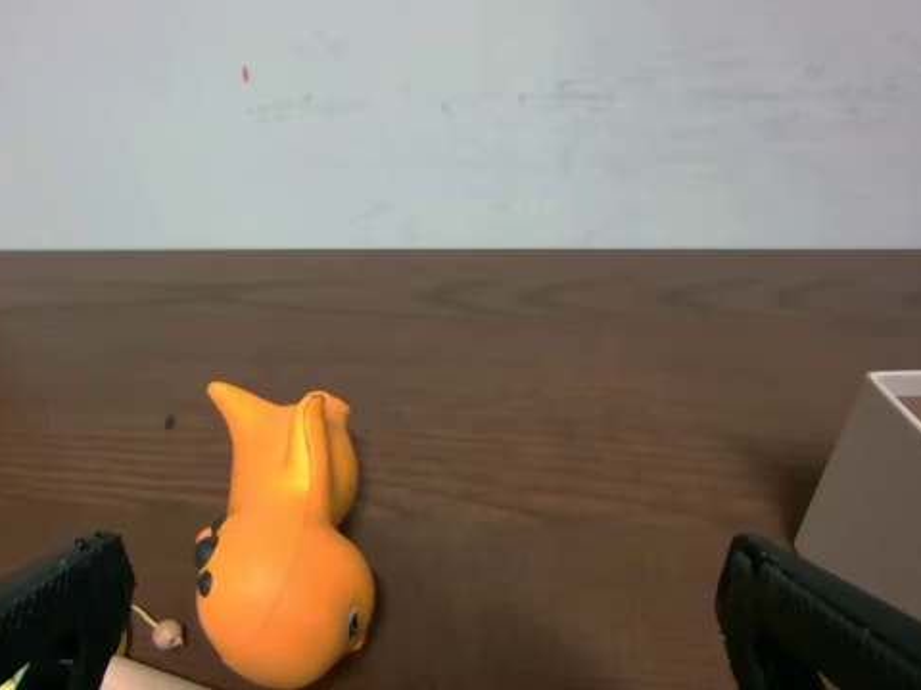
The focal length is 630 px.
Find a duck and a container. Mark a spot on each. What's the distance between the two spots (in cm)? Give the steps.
Duck: pixel (286, 556), depth ≈ 22.6 cm
Container: pixel (920, 487), depth ≈ 21.0 cm
Difference across the image ≈ 22.1 cm
Depth difference = 22.6 - 21.0 = 1.6 cm
Distance = √(difference across the image² + depth difference²) = √(22.1² + 1.6²) = 22.2 cm
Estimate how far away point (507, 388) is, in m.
0.413
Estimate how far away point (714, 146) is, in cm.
53.6
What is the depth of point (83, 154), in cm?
58.5
